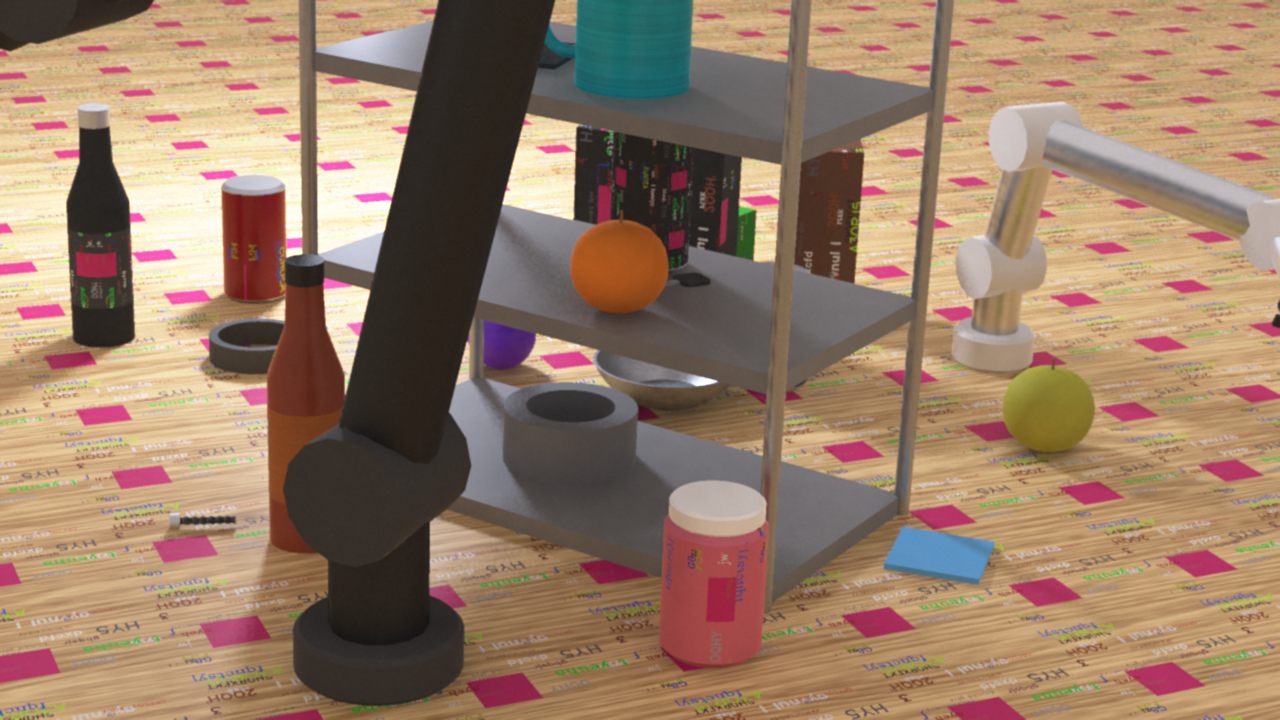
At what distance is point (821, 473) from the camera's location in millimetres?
1887

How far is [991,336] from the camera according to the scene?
2181 mm

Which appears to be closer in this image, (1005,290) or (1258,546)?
(1258,546)

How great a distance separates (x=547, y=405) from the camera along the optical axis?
1915 millimetres

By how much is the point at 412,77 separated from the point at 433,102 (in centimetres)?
35.9

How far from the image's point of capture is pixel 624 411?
1873 millimetres

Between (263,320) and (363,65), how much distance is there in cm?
49.2

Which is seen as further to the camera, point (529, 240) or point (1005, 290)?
point (1005, 290)

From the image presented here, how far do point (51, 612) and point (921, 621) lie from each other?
2.110ft

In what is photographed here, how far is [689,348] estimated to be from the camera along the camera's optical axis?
165.8 centimetres

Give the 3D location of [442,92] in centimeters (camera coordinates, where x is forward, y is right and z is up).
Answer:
(136.7, -12.2, 16.5)

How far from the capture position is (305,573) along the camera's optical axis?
1703mm

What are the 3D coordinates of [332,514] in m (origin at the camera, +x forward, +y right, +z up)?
(1.479, -0.205, -0.103)

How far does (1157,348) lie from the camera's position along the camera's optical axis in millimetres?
2273

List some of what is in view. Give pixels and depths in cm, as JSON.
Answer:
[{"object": "jar", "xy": [713, 574], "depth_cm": 155.2}, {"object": "bottle", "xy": [99, 239], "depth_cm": 211.6}]

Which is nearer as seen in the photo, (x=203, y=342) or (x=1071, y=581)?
(x=1071, y=581)

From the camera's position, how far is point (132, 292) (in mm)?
2164

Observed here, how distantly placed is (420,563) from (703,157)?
76.3cm
